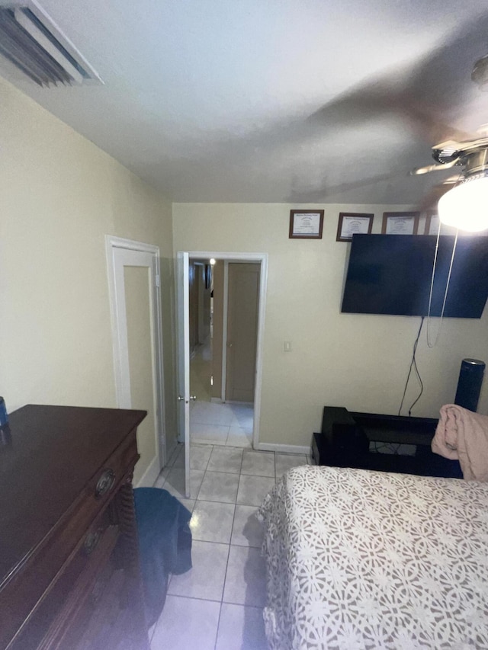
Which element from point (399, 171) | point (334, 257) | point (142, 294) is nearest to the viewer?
point (399, 171)

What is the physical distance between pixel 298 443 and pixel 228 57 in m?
2.87

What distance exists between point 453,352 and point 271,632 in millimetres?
2428

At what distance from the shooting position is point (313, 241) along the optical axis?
229 centimetres

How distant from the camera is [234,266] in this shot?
11.1ft

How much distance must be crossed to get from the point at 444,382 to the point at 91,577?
2.85 meters

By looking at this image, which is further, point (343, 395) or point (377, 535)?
point (343, 395)

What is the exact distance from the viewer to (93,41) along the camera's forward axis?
686mm

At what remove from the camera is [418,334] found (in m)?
2.33

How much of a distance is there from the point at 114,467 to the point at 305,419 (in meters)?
2.14

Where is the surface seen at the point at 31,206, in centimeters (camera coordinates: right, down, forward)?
(-80, -45, 96)

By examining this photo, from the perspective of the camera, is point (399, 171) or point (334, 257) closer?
point (399, 171)

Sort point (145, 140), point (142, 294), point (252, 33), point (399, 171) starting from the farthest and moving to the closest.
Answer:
point (142, 294) > point (399, 171) > point (145, 140) > point (252, 33)

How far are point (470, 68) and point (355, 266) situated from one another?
1458 mm

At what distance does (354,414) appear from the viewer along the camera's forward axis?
2426 mm

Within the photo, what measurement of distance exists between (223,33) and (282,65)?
190 millimetres

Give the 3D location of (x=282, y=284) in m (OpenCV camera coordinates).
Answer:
(0.36, -0.38, 2.38)

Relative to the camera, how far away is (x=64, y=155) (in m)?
1.11

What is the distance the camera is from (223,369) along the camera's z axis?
147 inches

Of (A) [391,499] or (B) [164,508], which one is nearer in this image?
(A) [391,499]

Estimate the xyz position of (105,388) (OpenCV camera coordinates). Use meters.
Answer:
(-0.81, 0.37, 1.49)

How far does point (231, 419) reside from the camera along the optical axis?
3.35 m

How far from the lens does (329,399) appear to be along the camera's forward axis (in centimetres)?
254
